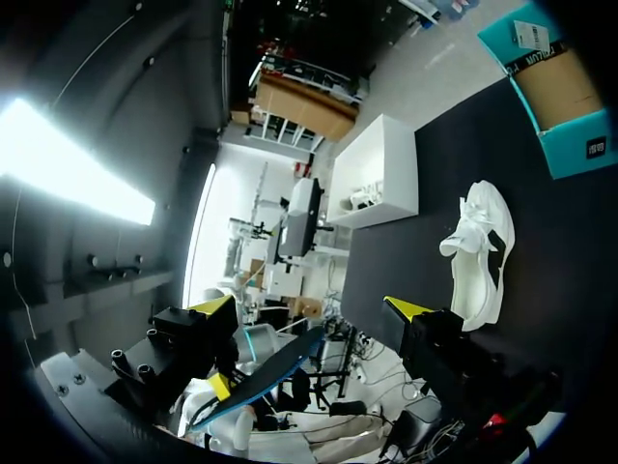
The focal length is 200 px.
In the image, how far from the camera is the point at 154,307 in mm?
3702

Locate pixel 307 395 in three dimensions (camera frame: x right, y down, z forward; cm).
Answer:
(-3.5, 184.2, 168.9)

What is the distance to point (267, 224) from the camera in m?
4.693

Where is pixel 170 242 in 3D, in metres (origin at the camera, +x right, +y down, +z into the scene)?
(-3.502, 0.350, 4.233)

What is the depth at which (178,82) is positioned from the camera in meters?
2.434

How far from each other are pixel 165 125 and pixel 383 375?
482.9 cm

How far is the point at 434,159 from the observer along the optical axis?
49.5 centimetres

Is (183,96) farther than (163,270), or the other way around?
(163,270)

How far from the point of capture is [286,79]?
2.740 metres

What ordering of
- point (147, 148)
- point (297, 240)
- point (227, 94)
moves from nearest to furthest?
point (297, 240), point (147, 148), point (227, 94)

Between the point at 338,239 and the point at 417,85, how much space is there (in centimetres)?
226.9

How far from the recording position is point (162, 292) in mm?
4000

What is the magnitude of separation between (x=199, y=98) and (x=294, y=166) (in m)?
3.149

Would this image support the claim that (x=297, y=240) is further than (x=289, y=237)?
No

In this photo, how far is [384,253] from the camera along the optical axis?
654 millimetres

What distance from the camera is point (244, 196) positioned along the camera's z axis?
4.960 m

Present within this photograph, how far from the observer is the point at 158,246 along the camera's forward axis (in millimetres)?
3790

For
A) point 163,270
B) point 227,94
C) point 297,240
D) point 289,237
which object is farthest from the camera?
point 163,270

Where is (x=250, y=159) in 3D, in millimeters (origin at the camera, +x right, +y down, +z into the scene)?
(-1611, -1821, 5102)

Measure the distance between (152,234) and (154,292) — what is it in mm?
1532

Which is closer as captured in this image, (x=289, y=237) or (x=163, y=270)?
(x=289, y=237)

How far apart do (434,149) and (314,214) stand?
1.303m

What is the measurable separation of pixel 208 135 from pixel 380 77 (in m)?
4.508
